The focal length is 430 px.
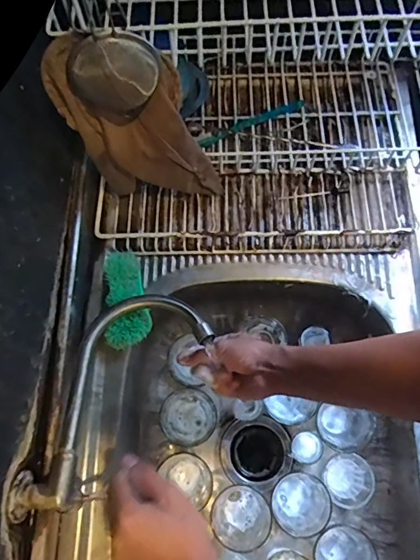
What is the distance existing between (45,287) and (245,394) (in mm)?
269

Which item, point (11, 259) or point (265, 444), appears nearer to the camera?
point (11, 259)

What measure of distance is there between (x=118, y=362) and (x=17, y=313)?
17.8 centimetres

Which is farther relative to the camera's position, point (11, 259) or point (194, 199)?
point (194, 199)

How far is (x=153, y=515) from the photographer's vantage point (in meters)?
0.41

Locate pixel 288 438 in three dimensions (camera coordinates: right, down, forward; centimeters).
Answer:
(12.0, 24.3, 66.1)

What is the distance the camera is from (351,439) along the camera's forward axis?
63.0cm

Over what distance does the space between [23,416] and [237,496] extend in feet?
1.09

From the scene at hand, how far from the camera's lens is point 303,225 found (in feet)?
2.04

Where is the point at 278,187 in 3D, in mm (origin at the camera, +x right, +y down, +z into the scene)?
(101, -136, 637)

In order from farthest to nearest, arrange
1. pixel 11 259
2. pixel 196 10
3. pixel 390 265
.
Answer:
pixel 390 265
pixel 196 10
pixel 11 259

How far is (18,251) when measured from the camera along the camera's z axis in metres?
0.43

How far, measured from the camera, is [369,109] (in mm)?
668

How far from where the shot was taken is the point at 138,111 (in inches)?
18.58

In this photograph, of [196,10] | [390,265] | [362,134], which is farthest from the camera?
[362,134]

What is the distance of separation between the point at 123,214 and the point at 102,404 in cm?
26.8

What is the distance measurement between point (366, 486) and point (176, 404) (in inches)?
11.39

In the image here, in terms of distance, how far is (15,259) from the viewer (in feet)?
1.41

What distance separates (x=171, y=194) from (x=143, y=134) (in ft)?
0.50

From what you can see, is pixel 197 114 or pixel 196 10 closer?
pixel 196 10

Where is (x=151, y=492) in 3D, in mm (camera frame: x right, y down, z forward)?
(-58, 212, 432)

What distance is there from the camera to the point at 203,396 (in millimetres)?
622

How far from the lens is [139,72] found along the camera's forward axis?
16.86 inches
